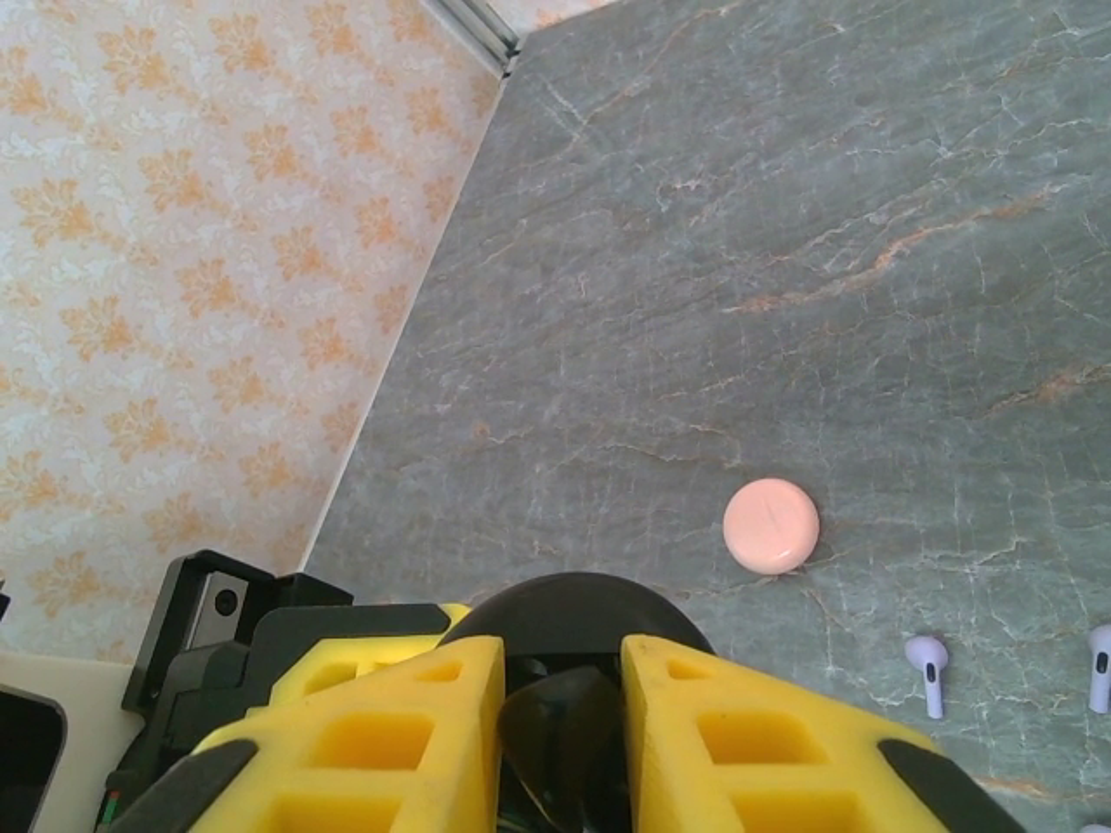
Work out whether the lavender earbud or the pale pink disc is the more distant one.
The pale pink disc.
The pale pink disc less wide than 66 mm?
Yep.
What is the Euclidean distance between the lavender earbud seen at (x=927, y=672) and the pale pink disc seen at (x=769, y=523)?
~94 mm.
